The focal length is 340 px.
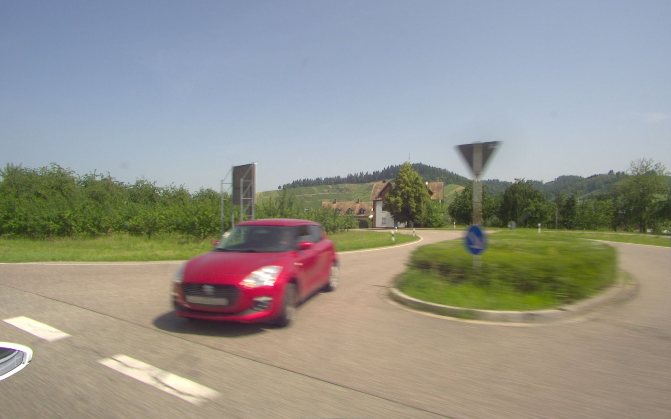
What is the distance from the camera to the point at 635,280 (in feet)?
29.4

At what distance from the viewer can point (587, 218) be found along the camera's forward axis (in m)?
53.3

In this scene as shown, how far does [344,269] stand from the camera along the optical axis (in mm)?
10504

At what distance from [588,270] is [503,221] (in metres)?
80.1

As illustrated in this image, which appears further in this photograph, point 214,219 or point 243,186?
point 214,219

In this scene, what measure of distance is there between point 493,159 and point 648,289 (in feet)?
15.7

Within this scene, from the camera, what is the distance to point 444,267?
7342 millimetres

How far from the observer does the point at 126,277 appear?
29.3 ft

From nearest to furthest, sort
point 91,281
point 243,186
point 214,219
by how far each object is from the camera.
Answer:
point 91,281, point 243,186, point 214,219

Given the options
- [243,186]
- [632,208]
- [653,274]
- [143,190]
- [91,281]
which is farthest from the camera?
[143,190]

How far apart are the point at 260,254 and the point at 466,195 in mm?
63652

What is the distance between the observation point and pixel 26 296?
22.0 ft

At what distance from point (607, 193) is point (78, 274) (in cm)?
7559

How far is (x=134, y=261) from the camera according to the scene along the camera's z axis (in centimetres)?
1261

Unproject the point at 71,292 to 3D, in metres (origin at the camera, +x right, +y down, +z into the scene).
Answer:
(-5.41, 1.50, 7.02)

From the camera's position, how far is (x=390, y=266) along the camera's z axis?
11.1m

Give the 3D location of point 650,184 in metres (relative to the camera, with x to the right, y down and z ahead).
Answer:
(55.53, -5.26, 60.58)

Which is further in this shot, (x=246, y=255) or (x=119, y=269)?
(x=119, y=269)

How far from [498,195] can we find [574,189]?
15605 mm

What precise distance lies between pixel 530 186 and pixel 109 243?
62.7 metres

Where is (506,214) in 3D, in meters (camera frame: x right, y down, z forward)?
(33.33, -0.26, 67.19)

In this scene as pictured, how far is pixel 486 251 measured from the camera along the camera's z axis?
813 centimetres

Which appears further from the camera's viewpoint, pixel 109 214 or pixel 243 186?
pixel 109 214
